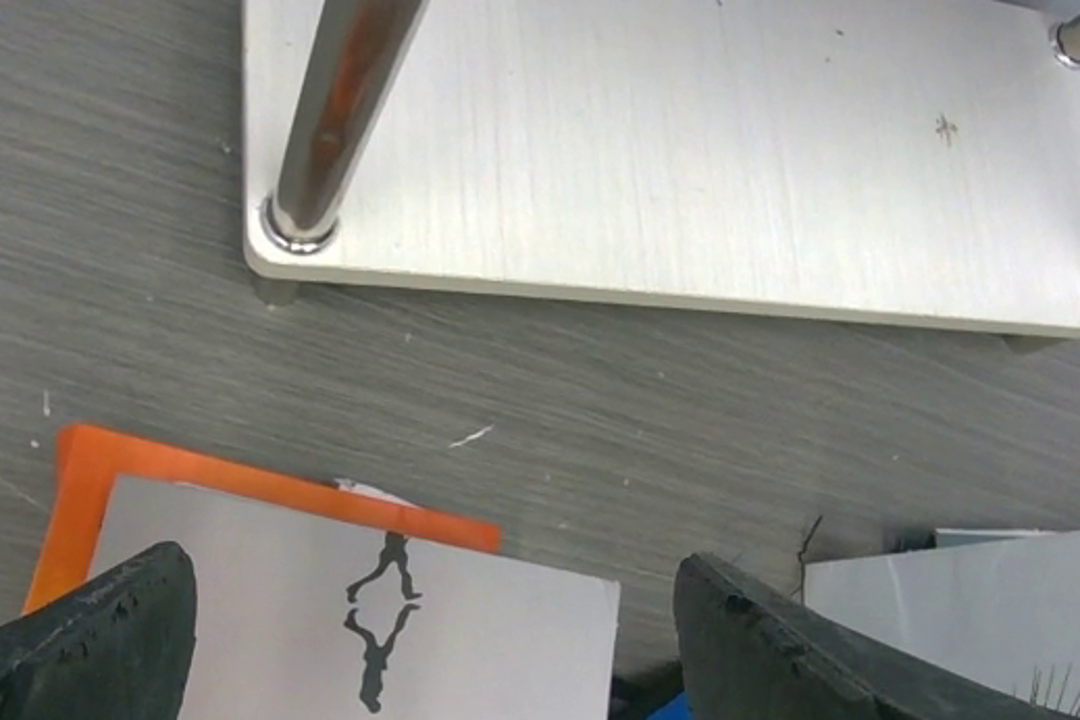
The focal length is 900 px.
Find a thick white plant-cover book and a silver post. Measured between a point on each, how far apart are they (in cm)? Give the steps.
Thick white plant-cover book: pixel (1074, 619), depth ~ 33.3 cm
Silver post: pixel (327, 144), depth ~ 28.6 cm
Offset in the image plane ~ 31.6 cm
Depth offset = 33.3 - 28.6 = 4.7 cm
Distance = sqrt(offset in the image plane**2 + depth offset**2) = sqrt(31.6**2 + 4.7**2) = 31.9 cm
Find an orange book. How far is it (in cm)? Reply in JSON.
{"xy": [94, 448], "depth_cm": 34.0}
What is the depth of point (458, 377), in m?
0.43
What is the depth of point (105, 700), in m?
0.11
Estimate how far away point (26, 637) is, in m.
0.10
